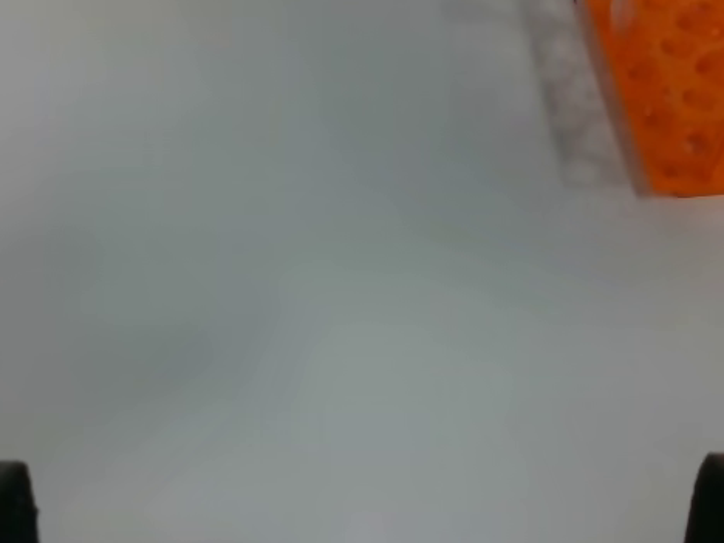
Identify the one closer to the camera: the point at [585, 455] or the point at [288, 197].
point at [585, 455]
Depth to the point at [433, 296], please. (in metres) Number only.
0.472
How far does the point at [356, 274] lie from the point of view of this shot? (in metres) Number only.
0.480
Estimate how far from the lens the point at [203, 293] is. (in metres) Number only.
0.472
Need depth of the point at [54, 370] from the camera. (in metres) Number only.
0.443
Estimate the camera's range to the point at [392, 184]. (in metres) Number only.
0.519
what is distance between the point at [54, 370] and the point at [585, 455]
(in metres) Number only.
0.248
